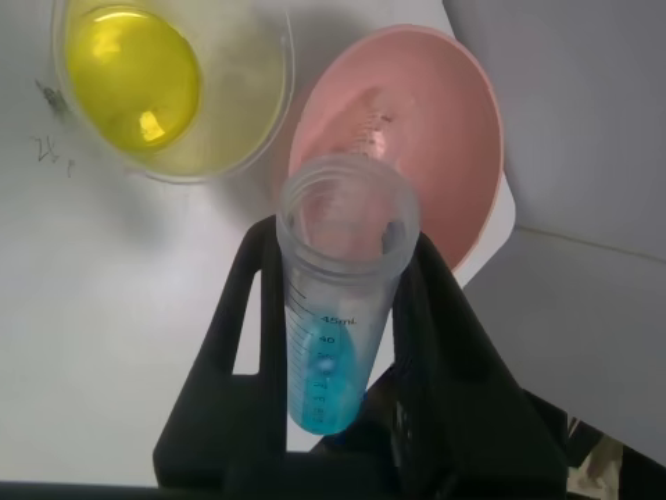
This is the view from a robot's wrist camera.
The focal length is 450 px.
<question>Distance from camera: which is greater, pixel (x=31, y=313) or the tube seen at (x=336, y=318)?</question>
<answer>Pixel (x=31, y=313).</answer>
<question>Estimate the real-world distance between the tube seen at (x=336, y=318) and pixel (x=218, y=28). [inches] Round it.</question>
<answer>8 in.</answer>
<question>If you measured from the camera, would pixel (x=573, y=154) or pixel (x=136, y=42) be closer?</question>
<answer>Pixel (x=136, y=42).</answer>
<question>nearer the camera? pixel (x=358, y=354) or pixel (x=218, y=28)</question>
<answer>Pixel (x=358, y=354).</answer>
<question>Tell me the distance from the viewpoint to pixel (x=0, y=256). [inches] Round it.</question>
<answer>8 in.</answer>
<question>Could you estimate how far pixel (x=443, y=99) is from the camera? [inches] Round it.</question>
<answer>11 in.</answer>
